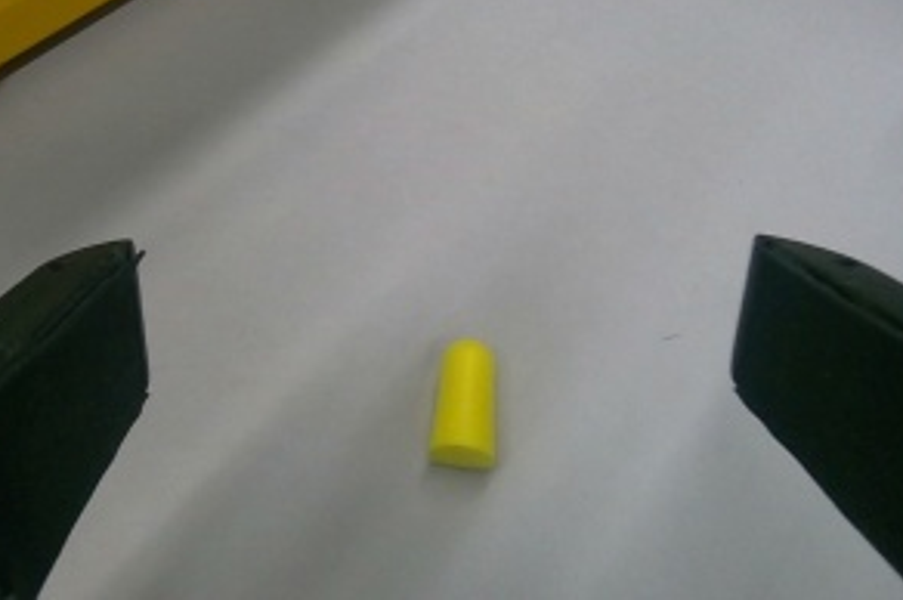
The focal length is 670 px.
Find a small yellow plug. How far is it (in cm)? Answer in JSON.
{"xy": [465, 403], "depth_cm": 13.0}
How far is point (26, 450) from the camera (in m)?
0.065
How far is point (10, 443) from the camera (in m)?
0.063
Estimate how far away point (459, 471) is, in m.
0.133
